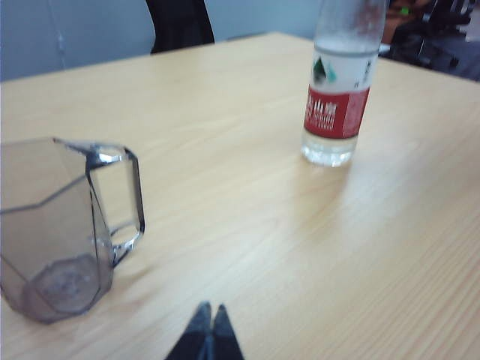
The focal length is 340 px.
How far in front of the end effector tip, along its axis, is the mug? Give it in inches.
3.4

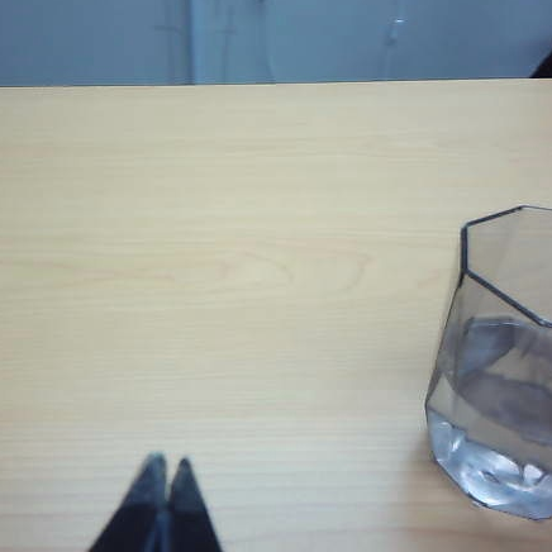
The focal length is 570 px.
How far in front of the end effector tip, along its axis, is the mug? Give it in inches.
3.2

